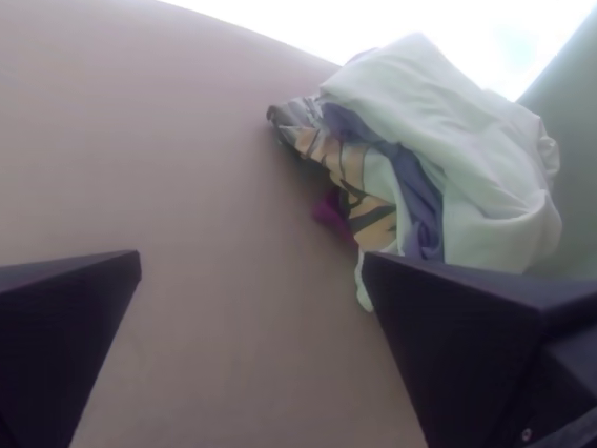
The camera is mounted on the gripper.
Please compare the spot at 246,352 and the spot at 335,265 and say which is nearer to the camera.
spot at 246,352
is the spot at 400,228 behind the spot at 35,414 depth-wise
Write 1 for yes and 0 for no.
1
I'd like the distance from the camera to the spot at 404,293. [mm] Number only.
90
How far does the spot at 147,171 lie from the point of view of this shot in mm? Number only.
315
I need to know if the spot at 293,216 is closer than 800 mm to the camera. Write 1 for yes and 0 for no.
1
